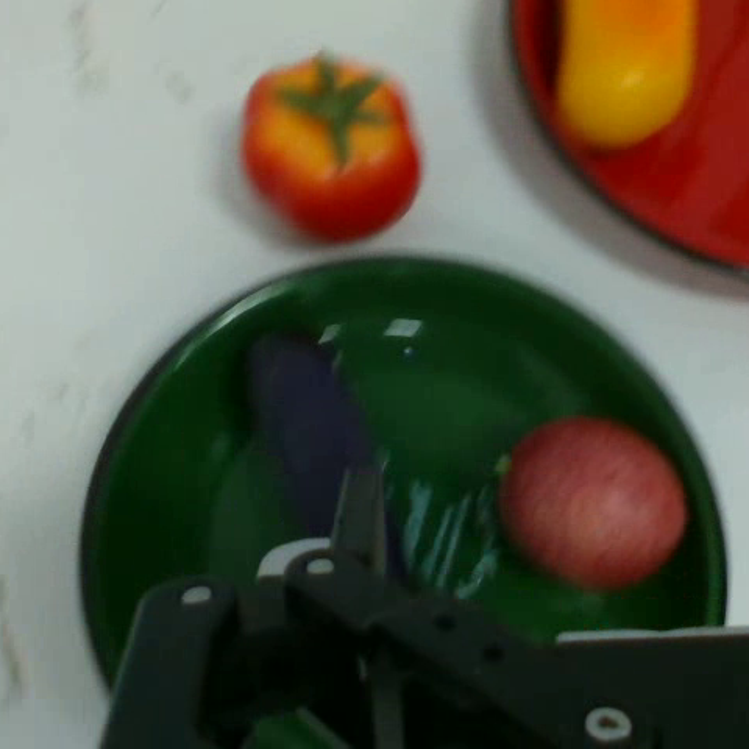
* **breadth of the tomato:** 6.5 cm
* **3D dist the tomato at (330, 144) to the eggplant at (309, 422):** 10.8 cm
